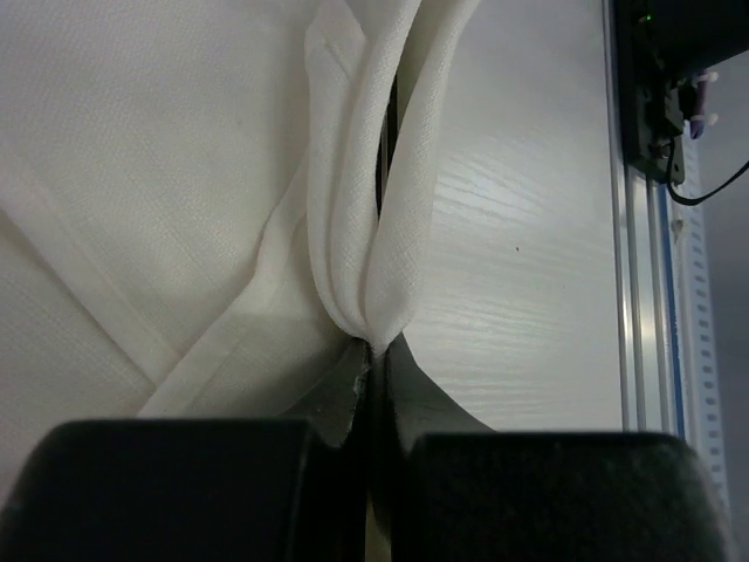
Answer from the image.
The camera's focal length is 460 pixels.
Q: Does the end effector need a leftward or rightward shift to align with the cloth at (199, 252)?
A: left
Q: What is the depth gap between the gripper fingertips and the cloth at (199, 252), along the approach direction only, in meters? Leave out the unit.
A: 0.006
